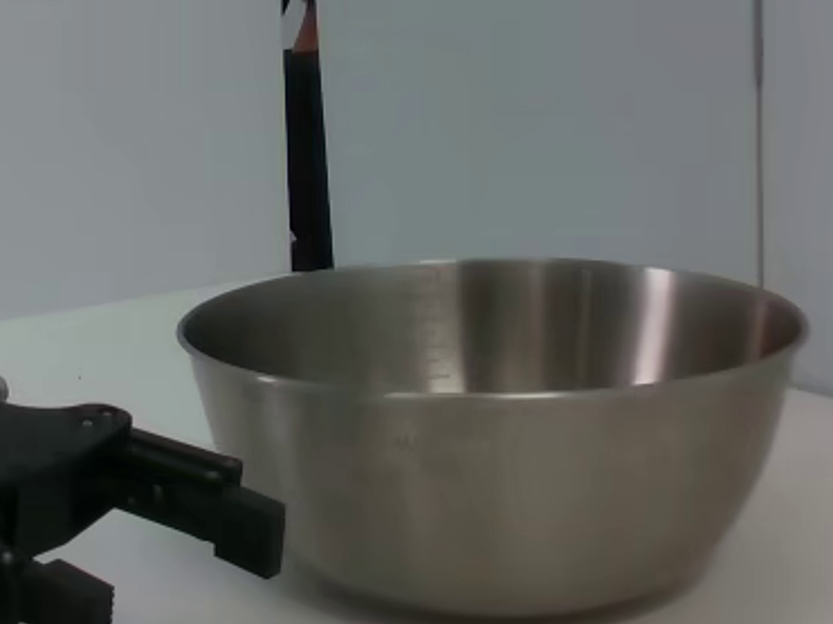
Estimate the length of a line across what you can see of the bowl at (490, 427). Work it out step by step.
True size ≈ 18.2 cm
Edge pixels: (216, 438), (773, 438)
Size in the image = 773 - 216 = 557 px
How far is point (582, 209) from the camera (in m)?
0.815
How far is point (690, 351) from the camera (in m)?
0.523
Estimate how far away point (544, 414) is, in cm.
39.9
